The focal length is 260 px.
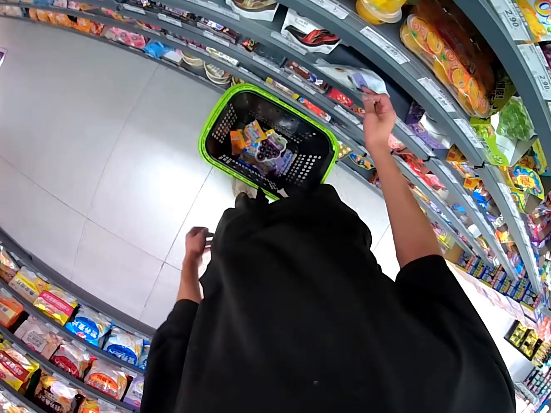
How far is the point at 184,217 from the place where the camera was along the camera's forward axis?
1.397 m

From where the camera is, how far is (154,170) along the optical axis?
131.3 centimetres

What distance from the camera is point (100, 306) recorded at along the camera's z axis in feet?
4.434

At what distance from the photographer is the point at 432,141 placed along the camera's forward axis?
2.161 ft

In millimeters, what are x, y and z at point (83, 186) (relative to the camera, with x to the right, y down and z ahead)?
(-1156, -143, 1235)

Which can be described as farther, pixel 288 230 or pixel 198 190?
pixel 198 190

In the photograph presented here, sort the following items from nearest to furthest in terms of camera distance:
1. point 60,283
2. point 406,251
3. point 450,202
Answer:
point 406,251
point 450,202
point 60,283

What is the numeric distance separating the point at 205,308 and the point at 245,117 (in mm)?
1223

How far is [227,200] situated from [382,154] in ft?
3.501

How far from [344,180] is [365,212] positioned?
27.3 centimetres

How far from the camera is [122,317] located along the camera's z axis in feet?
4.556

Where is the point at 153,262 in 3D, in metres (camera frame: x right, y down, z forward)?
(-0.745, 0.340, 1.415)

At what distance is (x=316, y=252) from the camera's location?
34.4cm

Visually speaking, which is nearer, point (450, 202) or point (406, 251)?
point (406, 251)

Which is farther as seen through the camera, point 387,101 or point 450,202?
point 450,202

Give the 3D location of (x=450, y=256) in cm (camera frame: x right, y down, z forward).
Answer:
(151.9, 40.2, 179.8)

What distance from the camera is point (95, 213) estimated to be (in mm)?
1286

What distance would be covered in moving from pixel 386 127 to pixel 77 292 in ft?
6.336

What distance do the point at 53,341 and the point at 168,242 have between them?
0.978 meters

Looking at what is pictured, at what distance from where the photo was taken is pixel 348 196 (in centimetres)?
156.1

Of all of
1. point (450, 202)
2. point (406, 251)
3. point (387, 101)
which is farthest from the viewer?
point (450, 202)

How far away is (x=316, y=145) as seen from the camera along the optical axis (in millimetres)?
1384

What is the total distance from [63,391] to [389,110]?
1664 millimetres
